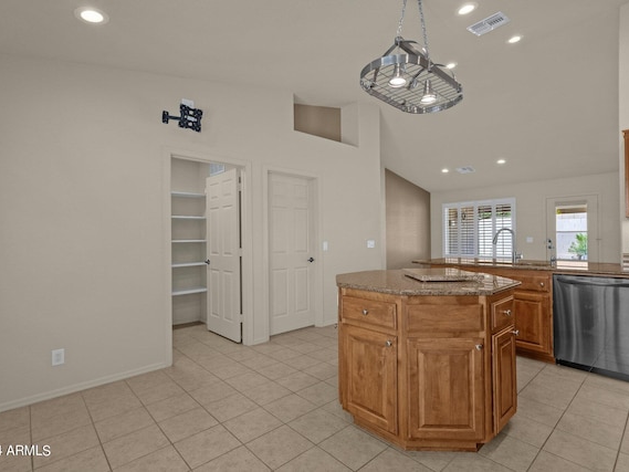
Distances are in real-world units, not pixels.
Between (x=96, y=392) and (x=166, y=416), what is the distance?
0.85 meters

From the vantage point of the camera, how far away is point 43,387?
2.80 m

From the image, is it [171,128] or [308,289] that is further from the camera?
[308,289]

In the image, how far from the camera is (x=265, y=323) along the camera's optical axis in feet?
13.5

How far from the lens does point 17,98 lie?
2720mm

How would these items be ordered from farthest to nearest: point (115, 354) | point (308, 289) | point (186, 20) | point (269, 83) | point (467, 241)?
1. point (467, 241)
2. point (308, 289)
3. point (269, 83)
4. point (115, 354)
5. point (186, 20)

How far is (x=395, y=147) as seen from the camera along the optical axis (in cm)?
664

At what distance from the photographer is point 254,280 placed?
13.2 feet

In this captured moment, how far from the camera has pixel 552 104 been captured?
4.92 m

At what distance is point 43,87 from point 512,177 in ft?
25.6

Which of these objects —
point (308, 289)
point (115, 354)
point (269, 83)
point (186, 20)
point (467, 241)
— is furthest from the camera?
point (467, 241)

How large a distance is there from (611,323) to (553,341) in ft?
1.58

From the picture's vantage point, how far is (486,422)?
1.87m

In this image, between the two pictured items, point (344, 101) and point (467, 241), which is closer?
point (344, 101)

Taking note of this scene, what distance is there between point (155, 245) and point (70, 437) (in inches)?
63.4

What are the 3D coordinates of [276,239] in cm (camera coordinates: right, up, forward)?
(-47, -4, 438)

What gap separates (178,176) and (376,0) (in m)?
3.44

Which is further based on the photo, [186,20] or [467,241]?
[467,241]

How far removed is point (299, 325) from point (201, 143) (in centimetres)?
255

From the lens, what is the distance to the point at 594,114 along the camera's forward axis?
16.5 feet

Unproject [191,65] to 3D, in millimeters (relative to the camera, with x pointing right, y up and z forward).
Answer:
(-1149, 1599, 3297)

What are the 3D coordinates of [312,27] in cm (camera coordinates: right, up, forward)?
(-2, 176, 292)

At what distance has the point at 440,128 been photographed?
5781mm
